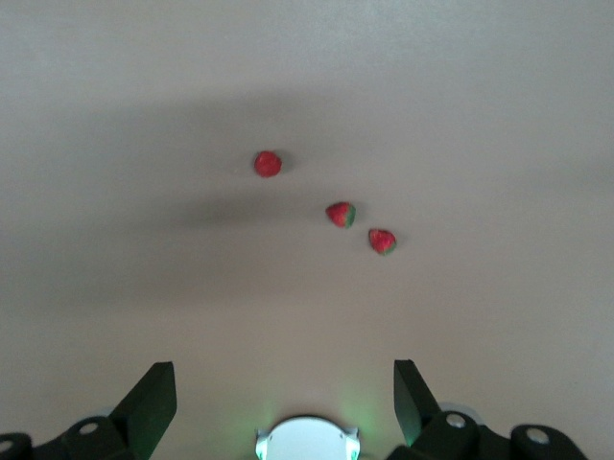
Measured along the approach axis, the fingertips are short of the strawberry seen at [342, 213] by 307mm.
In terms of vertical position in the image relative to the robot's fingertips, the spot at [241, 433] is further down.
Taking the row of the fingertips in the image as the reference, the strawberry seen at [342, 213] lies above it.
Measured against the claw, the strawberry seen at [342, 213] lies right.
